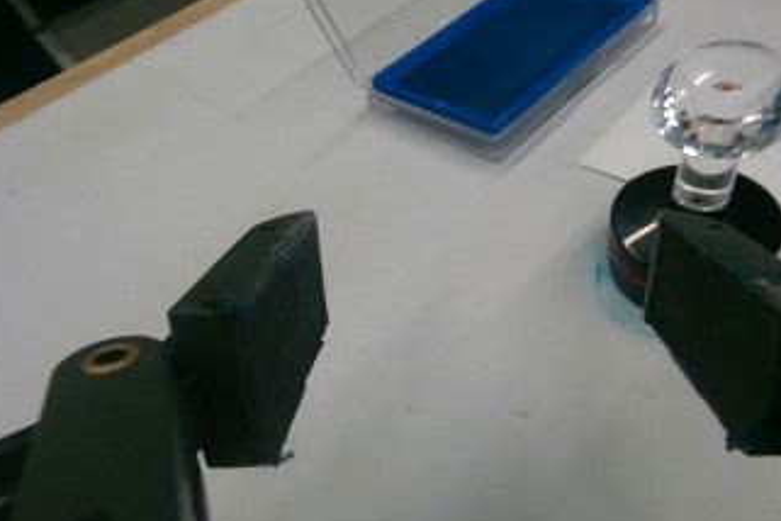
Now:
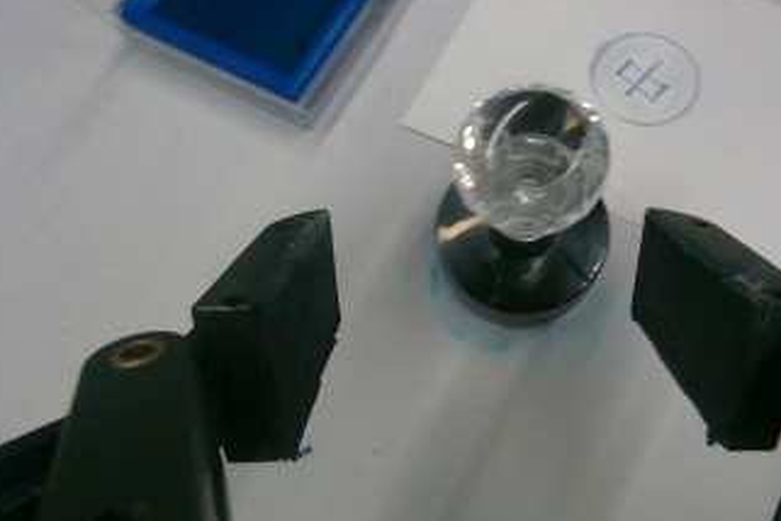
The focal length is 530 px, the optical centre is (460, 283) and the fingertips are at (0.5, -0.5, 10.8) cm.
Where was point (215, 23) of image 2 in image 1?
[440, 88]
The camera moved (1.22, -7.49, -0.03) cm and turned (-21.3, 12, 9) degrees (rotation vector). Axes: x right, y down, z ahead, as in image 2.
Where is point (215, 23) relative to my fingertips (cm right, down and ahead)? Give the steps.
Same point in image 1: (440, 88)
Lens distortion: small
With the camera's turn undone = (440, 88) rotated by (21.3, -12, -9) degrees = (246, -184)
Disparity in y = -184 - 23 = -207 px
Pixels from centre = -184 - 283 = -467 px
Depth = (focal length × move down - pixels from centre × move ahead) / disparity = (530 × (-7.49) - (-467) × (-0.03)) / (-207) = (-3969.7 - 14.01) / (-207) = -3983.71 / (-207) = 19.2 cm
Right of the camera = (x - centre x) × depth / focal length = (215 - 460) × 19.2 / 530 = -8.9 cm
Down from the camera = (y - centre y) × depth / focal length = (23 - 283) × 19.2 / 530 = -9.4 cm
Offset = (right, down, depth) - fingertips = (-8.9, -9.4, 19.2) - (0.5, -0.5, 10.8) = (-9.4, -8.9, 8.4) cm
If I closed now, would that point be between the fingertips? no
